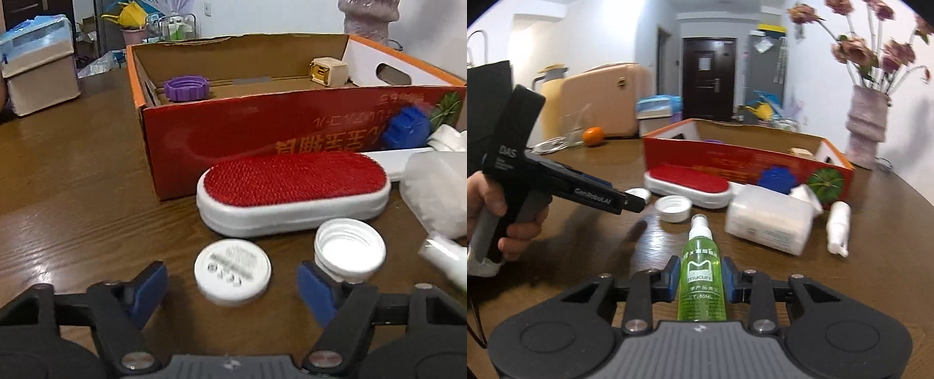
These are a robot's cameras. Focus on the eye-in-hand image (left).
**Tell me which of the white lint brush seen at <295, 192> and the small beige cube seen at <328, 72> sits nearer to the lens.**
The white lint brush.

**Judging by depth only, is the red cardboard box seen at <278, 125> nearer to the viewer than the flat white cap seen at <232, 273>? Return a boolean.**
False

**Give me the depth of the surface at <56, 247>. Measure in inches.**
Approximately 7.2 inches.

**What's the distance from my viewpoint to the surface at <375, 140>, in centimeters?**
Approximately 25.1 centimeters.

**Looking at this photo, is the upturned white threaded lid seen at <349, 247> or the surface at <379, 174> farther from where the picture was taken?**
The surface at <379, 174>.

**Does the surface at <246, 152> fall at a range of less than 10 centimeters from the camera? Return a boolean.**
False

